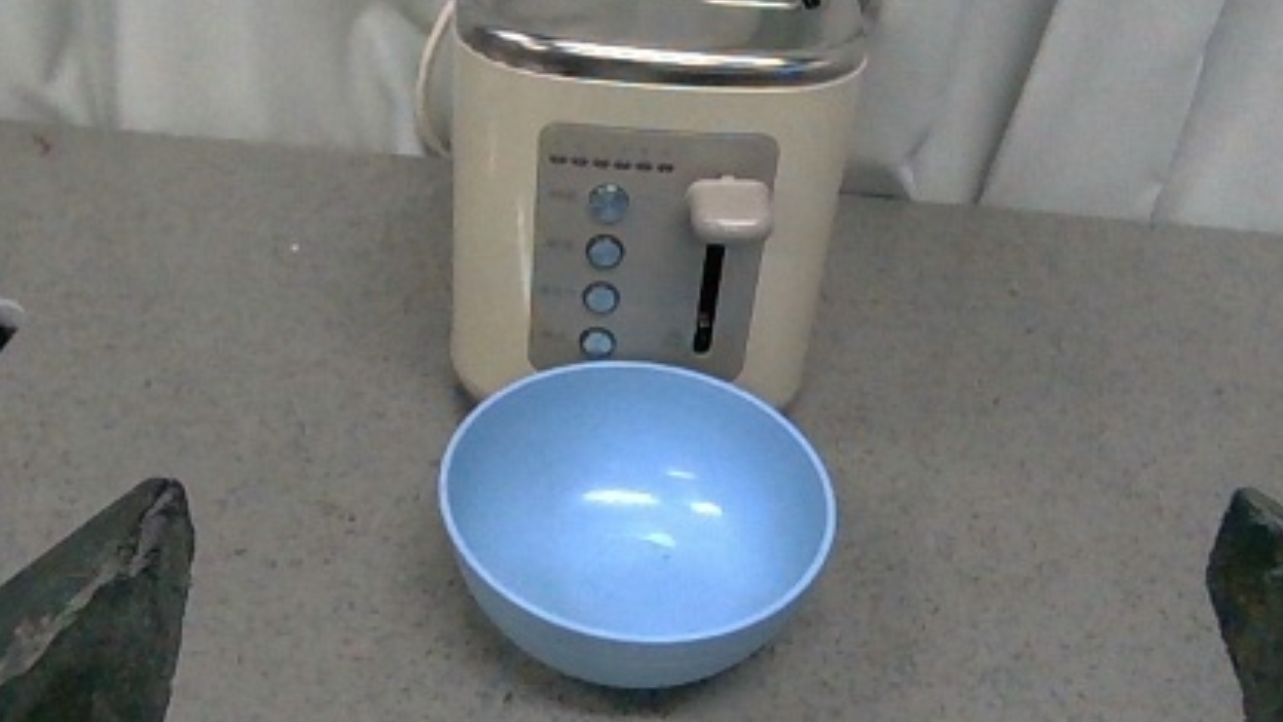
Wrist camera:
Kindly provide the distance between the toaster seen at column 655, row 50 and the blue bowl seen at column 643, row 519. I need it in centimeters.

~18.0 cm

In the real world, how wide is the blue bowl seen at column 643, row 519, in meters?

~0.129 m

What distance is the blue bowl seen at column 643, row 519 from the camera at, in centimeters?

~47.6 cm

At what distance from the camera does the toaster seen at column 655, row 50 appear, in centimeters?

~41.4 cm

